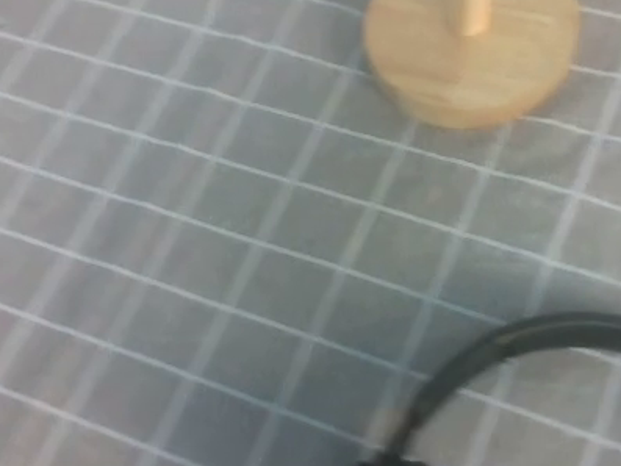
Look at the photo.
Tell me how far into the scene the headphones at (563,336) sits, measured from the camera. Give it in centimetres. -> 44.1 centimetres
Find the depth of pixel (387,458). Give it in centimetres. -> 39.8 centimetres
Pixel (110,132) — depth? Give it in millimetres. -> 558 millimetres
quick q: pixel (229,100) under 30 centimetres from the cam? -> no
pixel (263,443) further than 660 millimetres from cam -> no
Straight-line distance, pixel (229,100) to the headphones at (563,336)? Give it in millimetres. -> 237 millimetres
